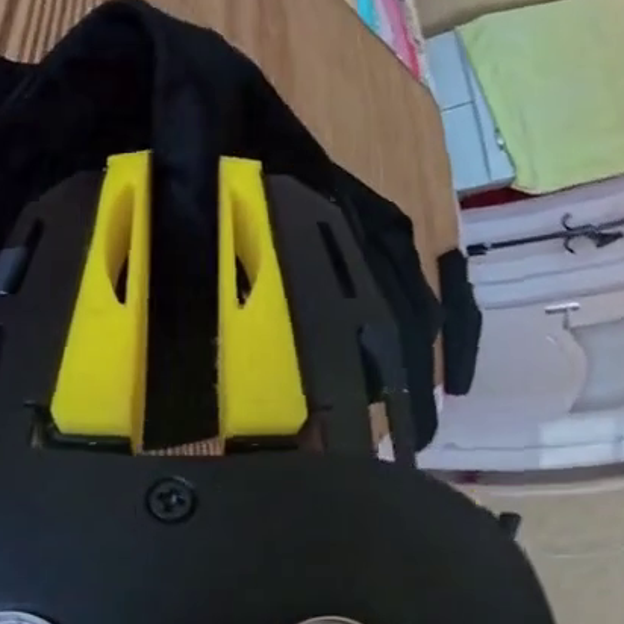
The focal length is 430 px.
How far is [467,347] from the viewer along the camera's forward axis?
123.1 cm

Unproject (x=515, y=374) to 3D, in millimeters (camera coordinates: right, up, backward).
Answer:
(1208, -427, -2529)

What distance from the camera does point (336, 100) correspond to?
27.31 inches

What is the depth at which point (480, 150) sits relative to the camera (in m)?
2.083

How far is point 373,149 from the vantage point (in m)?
0.829

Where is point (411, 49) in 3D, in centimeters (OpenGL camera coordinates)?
(36.2, 79.1, -119.8)

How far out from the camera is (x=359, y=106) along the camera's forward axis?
781 mm

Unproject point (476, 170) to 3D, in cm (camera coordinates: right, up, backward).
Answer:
(87.8, 66.3, -211.7)

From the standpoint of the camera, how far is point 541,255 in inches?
93.19

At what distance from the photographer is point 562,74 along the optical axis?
1.861 m

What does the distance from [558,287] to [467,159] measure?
2.984ft

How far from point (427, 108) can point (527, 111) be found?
1.099 meters

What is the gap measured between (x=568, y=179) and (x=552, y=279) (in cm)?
59.1

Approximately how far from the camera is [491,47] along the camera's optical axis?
6.381 ft

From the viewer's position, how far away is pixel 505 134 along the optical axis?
2.013 metres

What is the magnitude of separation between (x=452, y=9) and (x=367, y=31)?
5.005 feet
